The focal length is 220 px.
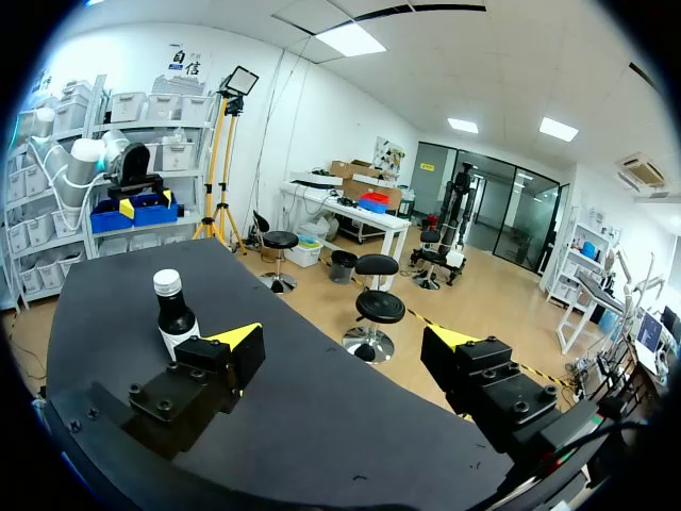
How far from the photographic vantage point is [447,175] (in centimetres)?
506.1

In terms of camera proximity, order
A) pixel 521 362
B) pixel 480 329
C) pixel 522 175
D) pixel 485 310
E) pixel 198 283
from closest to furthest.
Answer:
pixel 198 283 < pixel 521 362 < pixel 480 329 < pixel 485 310 < pixel 522 175

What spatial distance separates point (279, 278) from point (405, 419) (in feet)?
6.144

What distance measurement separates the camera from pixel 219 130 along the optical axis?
1404 millimetres

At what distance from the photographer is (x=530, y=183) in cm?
365.7

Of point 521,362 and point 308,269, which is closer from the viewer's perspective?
point 521,362

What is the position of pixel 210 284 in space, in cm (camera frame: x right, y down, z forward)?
(-37.9, 9.4, 54.1)

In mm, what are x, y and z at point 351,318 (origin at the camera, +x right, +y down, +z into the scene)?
(51, 549, 1765)

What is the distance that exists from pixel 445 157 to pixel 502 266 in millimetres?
3042

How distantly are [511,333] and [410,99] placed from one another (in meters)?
3.831

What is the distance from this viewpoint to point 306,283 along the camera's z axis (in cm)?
216.0

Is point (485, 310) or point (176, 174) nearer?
point (176, 174)

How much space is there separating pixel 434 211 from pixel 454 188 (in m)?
2.915

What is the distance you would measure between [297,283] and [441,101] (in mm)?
3470

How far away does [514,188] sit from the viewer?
3963 mm

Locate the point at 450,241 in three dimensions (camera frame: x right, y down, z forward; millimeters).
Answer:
(1524, -146, 2997)

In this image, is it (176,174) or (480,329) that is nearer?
(176,174)

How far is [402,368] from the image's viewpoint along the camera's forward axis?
1.331 metres

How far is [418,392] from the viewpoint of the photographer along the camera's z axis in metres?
1.136

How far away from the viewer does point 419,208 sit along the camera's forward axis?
225.15 inches

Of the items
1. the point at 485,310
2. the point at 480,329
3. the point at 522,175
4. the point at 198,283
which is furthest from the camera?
the point at 522,175

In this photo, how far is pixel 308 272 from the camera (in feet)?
7.839

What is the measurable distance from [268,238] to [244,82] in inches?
53.13
